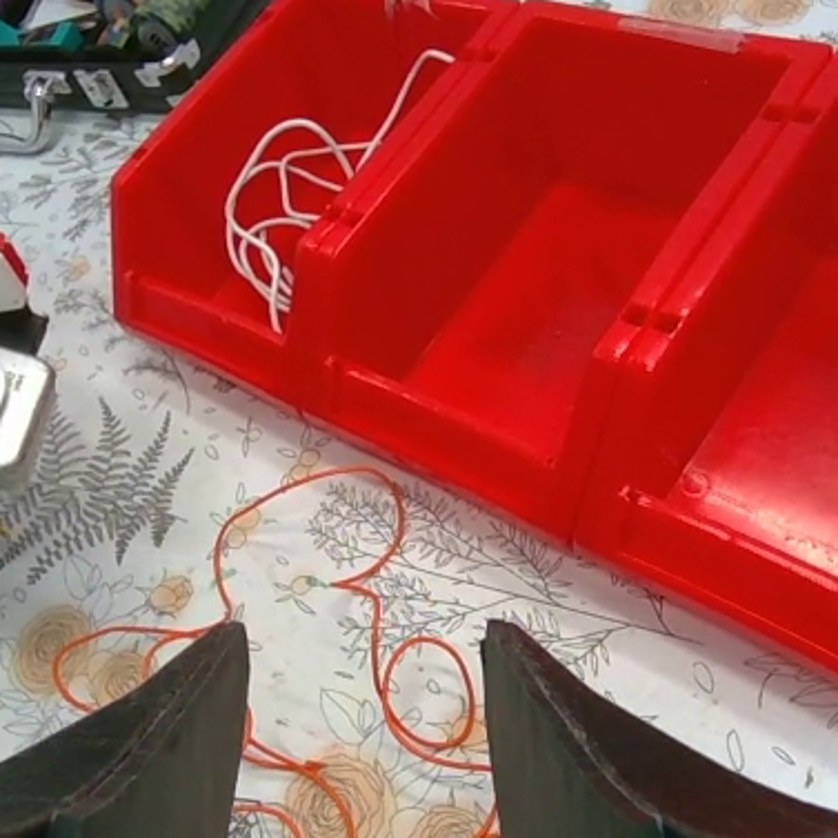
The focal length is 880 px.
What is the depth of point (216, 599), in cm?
35.3
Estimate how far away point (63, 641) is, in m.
0.366
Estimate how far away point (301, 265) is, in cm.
31.6
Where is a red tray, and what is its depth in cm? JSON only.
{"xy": [719, 305], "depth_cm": 26.3}
